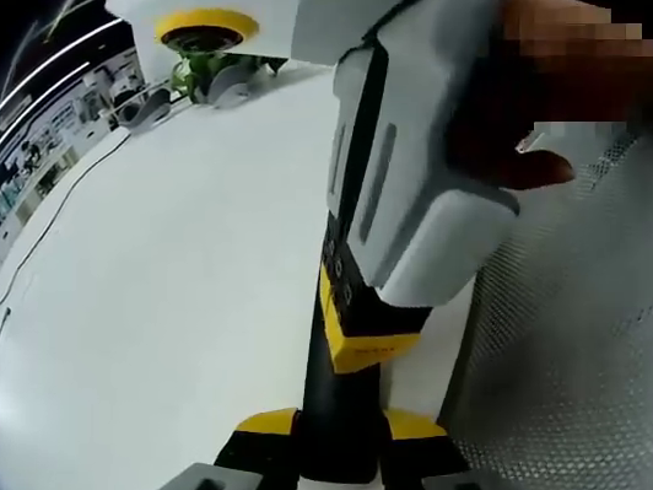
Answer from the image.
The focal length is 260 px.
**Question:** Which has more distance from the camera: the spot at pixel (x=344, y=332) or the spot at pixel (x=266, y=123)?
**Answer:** The spot at pixel (x=266, y=123).

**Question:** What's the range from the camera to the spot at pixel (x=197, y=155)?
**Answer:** 31.4 cm.

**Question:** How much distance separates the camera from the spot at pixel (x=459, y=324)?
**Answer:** 13.8 cm.

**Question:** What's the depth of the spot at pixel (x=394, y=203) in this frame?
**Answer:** 4.4 cm.

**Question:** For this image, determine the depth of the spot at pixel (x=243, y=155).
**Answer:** 29.2 cm.

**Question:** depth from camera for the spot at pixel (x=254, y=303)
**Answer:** 16.1 cm.

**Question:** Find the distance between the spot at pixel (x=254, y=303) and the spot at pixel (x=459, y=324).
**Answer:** 13.1 cm.

